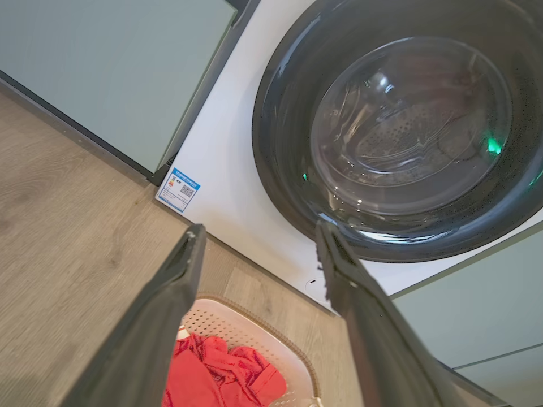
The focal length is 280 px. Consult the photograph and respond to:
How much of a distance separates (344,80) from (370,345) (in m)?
0.418

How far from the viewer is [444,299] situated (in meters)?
0.677

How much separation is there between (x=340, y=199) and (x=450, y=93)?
24.1cm

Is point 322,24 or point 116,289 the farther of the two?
point 116,289

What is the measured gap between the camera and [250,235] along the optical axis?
2.150 feet

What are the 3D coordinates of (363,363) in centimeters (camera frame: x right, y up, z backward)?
(2.2, -3.9, -6.8)

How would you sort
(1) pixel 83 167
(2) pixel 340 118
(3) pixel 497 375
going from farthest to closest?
1. (3) pixel 497 375
2. (1) pixel 83 167
3. (2) pixel 340 118

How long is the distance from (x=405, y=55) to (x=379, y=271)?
44.7cm

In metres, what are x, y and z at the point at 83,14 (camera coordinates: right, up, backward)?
(-0.313, 0.316, -0.435)

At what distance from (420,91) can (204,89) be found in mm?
347

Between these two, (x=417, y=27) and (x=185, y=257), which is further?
(x=417, y=27)

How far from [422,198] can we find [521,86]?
0.217 m

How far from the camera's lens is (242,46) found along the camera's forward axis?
407 millimetres

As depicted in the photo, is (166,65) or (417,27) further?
(166,65)

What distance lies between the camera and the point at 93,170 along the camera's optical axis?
0.641 m

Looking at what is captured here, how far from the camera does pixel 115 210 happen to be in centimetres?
61.7

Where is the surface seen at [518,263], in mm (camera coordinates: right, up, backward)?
(513, -125, -565)

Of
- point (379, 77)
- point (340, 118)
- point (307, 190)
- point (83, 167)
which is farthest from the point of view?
point (83, 167)

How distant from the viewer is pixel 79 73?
0.508m

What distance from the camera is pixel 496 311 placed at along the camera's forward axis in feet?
2.217

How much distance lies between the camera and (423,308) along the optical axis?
71.2 cm

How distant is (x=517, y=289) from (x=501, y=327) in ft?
0.570

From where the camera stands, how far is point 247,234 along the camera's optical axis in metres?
0.656
